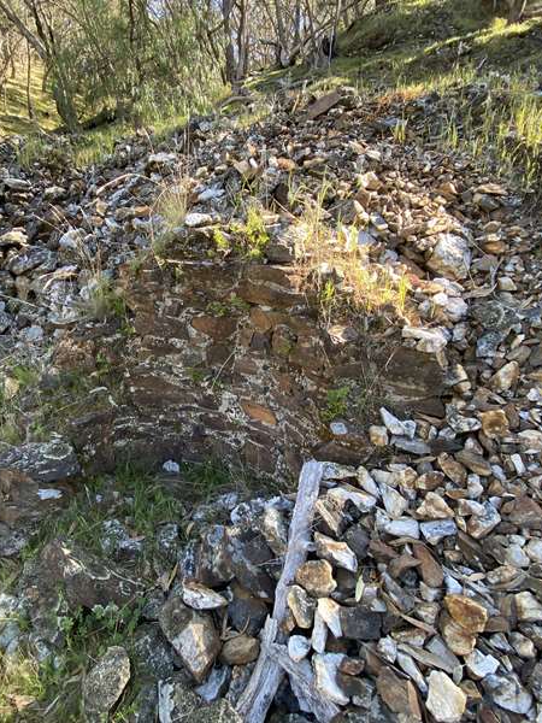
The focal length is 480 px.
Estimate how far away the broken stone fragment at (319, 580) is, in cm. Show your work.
Edges: (296, 581), (336, 581)
Real size ≈ 16.4 cm
Size in the image = 336 - 296 = 40 px
Distance = focal length × real size / size in the image = 480 × 16.4 / 40 = 196.8 cm
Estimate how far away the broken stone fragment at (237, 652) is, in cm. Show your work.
Edges: (221, 649), (259, 649)
Real size ≈ 16.6 cm
Size in the image = 259 - 221 = 38 px
Distance = focal length × real size / size in the image = 480 × 16.6 / 38 = 209.7 cm
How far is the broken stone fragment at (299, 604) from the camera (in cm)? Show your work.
Edges: (300, 586), (300, 628)
Real size ≈ 16.9 cm
Size in the image = 628 - 586 = 42 px
Distance = focal length × real size / size in the image = 480 × 16.9 / 42 = 193.1 cm
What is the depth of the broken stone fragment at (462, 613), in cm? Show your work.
Edges: (443, 599), (485, 625)
Real size ≈ 18.1 cm
Size in the image = √((485 - 443)² + (625 - 599)²) = 49 px
Distance = focal length × real size / size in the image = 480 × 18.1 / 49 = 177.3 cm
